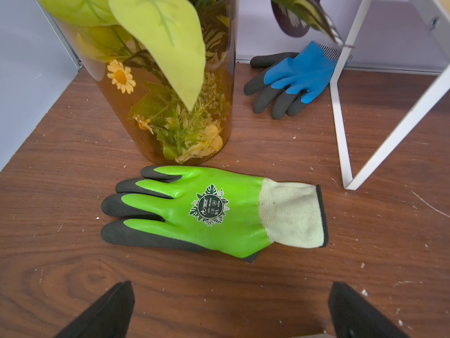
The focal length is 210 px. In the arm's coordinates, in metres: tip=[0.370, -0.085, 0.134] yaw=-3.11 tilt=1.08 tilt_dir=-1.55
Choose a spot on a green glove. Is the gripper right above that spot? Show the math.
Green glove: pixel (212, 213)
Going straight down, the gripper lands at: (223, 302)
Offset right in the image ≈ -0.014 m
Offset up in the image ≈ 0.075 m
Image right, in the arm's axes = (cos(yaw), sin(yaw)) = (cos(-3.11), sin(-3.11)) = (-1.000, -0.032)
Image up, in the arm's axes = (-sin(yaw), cos(yaw)) = (0.032, -1.000)
Move = offset right × image right + offset up × image up = -0.014 × (-1.000, -0.032) + 0.075 × (0.032, -1.000) = (0.016, -0.075) m
New position = tip + move = (0.370, -0.085) + (0.016, -0.075) = (0.386, -0.160) m
Distance to move = √(0.016² + (-0.075)²) = 0.077 m
Lined up (within 0.02 m)? 0.077 ≥ 0.02, so no
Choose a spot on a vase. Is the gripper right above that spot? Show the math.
Vase: pixel (167, 105)
Going straight down, the gripper lands at: (223, 302)
Offset right in the image ≈ -0.055 m
Offset up in the image ≈ 0.142 m
Image right, in the arm's axes = (cos(yaw), sin(yaw)) = (cos(-3.11), sin(-3.11)) = (-1.000, -0.032)
Image up, in the arm's axes = (-sin(yaw), cos(yaw)) = (0.032, -1.000)
Move = offset right × image right + offset up × image up = -0.055 × (-1.000, -0.032) + 0.142 × (0.032, -1.000) = (0.060, -0.140) m
New position = tip + move = (0.370, -0.085) + (0.060, -0.140) = (0.430, -0.225) m
Distance to move = √(0.060² + (-0.140)²) = 0.152 m
Lined up (within 0.02 m)? 0.152 ≥ 0.02, so no
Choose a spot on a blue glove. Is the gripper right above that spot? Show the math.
Blue glove: pixel (298, 76)
Going straight down, the gripper lands at: (223, 302)
Offset right in the image ≈ 0.118 m
Offset up in the image ≈ 0.284 m
Image right, in the arm's axes = (cos(yaw), sin(yaw)) = (cos(-3.11), sin(-3.11)) = (-1.000, -0.032)
Image up, in the arm's axes = (-sin(yaw), cos(yaw)) = (0.032, -1.000)
Move = offset right × image right + offset up × image up = 0.118 × (-1.000, -0.032) + 0.284 × (0.032, -1.000) = (-0.109, -0.288) m
New position = tip + move = (0.370, -0.085) + (-0.109, -0.288) = (0.261, -0.373) m
Distance to move = √((-0.109)² + (-0.288)²) = 0.308 m
Lined up (within 0.02 m)? 0.308 ≥ 0.02, so no
